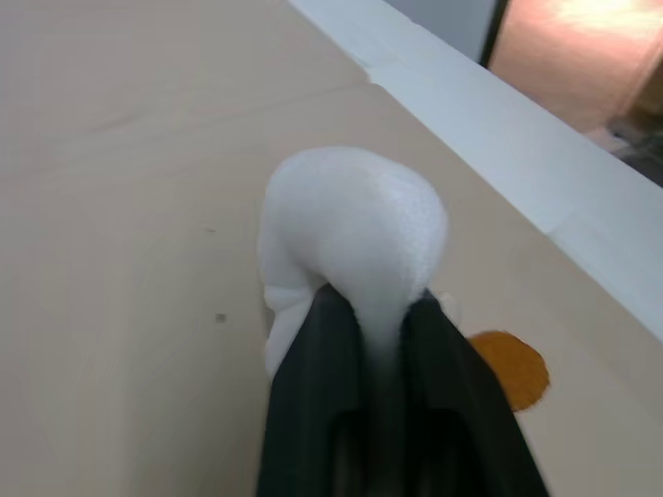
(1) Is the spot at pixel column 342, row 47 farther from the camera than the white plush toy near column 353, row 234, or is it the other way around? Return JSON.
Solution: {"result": "spot at pixel column 342, row 47"}
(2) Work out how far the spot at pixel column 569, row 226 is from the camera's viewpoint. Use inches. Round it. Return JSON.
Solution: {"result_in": 8}
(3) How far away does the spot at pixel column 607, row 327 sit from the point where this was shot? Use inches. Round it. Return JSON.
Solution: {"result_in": 6}
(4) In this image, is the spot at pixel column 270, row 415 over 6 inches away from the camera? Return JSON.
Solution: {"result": false}
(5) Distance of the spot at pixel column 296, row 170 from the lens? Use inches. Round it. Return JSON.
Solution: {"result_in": 4}
